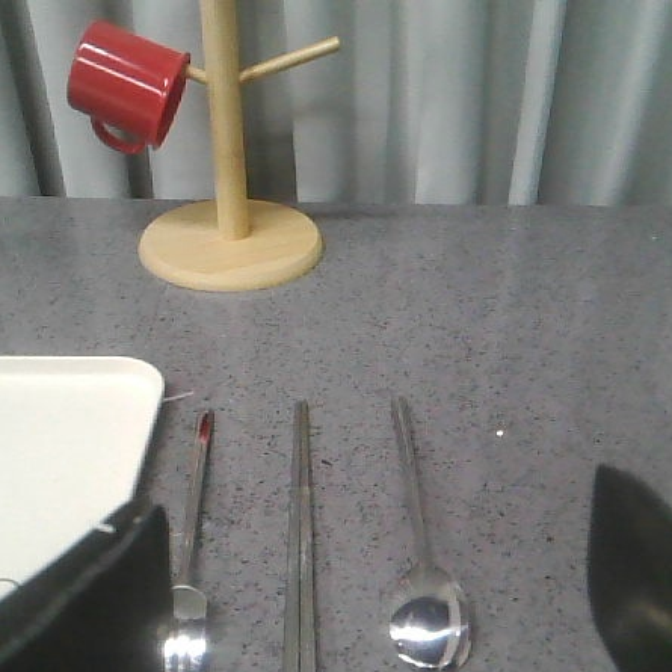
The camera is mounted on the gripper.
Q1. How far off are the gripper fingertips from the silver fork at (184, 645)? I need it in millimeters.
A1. 239 millimetres

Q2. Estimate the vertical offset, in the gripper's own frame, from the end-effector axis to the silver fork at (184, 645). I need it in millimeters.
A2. down 161 millimetres

